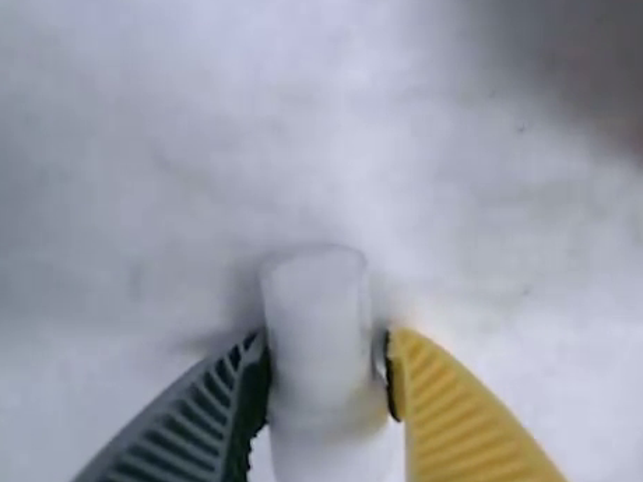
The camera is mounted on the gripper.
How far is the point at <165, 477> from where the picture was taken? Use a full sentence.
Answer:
From the lens, the point at <165, 477> is about 8.7 centimetres away.
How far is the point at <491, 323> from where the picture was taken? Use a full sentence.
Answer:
From the lens, the point at <491, 323> is about 12.5 centimetres away.
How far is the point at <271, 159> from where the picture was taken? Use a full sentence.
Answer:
From the lens, the point at <271, 159> is about 11.1 centimetres away.
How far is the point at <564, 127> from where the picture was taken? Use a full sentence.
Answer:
From the lens, the point at <564, 127> is about 10.9 centimetres away.
